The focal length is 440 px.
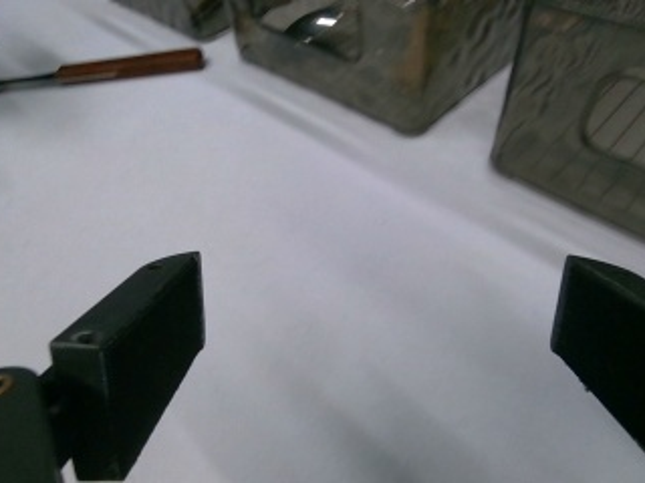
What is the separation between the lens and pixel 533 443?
0.128m

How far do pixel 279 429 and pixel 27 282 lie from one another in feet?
0.436

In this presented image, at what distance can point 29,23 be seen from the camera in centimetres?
37.6

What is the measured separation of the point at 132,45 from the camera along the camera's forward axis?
32.6 cm

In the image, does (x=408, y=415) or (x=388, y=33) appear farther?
(x=388, y=33)

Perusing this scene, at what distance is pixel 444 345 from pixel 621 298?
3.17 inches

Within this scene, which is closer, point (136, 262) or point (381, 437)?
point (381, 437)

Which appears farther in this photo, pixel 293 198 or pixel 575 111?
pixel 293 198

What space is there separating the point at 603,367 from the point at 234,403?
11.0 centimetres

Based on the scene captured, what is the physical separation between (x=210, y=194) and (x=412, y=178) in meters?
0.097

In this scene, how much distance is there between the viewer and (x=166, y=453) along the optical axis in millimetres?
140

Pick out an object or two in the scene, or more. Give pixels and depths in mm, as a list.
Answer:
- utensil (123,67): 292 mm

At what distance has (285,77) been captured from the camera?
0.268m

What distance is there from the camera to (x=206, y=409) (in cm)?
14.7

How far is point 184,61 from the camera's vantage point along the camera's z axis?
28.9 centimetres

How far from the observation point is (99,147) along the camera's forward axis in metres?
0.250

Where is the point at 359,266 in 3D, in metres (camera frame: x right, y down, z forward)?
(0.015, 0.010, 0.177)

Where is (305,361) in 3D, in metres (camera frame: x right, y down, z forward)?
(-0.006, 0.042, 0.154)
